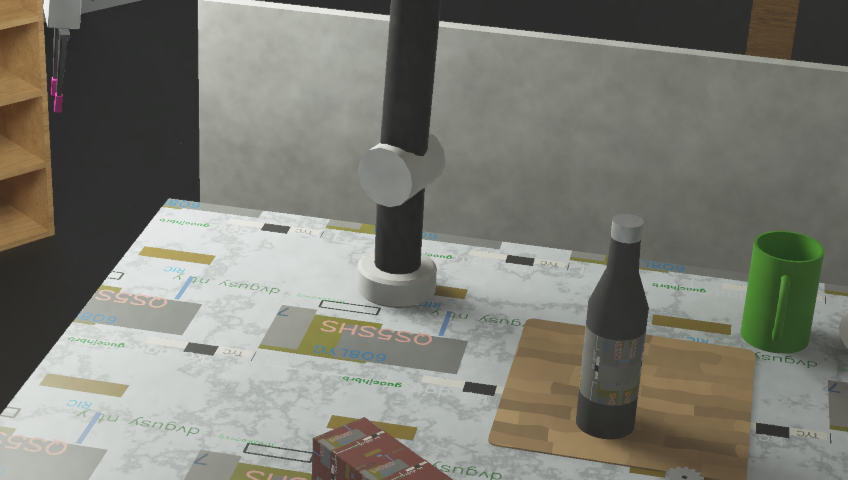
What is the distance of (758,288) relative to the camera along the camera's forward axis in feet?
6.22

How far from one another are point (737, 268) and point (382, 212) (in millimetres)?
569

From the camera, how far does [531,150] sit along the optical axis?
2247mm

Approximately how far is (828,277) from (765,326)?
376 mm

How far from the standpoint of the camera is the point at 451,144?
2265 millimetres

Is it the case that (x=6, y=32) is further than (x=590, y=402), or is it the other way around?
(x=6, y=32)

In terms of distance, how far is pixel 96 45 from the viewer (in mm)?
4447

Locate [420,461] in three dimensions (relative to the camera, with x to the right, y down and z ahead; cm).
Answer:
(-0.3, 20.1, 156.2)

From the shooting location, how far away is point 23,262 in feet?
11.04

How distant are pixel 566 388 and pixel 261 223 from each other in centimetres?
50.8

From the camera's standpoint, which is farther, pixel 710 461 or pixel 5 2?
pixel 5 2

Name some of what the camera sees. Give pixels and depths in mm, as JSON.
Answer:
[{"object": "bottle", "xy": [614, 338], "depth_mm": 1684}]

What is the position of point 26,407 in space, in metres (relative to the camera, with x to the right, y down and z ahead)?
(-0.402, 0.169, 1.739)

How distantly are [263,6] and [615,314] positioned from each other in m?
0.78

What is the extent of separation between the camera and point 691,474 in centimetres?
165.8

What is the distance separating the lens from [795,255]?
1936mm

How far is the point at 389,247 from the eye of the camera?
194.8cm

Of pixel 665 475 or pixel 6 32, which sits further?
pixel 6 32
